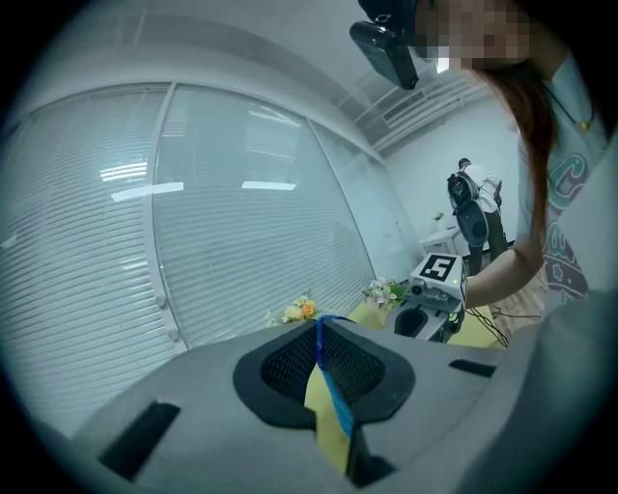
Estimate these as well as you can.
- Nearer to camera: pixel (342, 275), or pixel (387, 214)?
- Should be pixel (342, 275).
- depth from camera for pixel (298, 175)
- Depth: 770 mm.
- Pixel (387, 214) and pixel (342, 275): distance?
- 1222 mm or so.
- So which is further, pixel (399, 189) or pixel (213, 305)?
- Pixel (399, 189) sits farther back.
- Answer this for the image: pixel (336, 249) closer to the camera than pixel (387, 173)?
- Yes.
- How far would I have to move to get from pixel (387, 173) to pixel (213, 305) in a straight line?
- The distance is about 3173 mm.
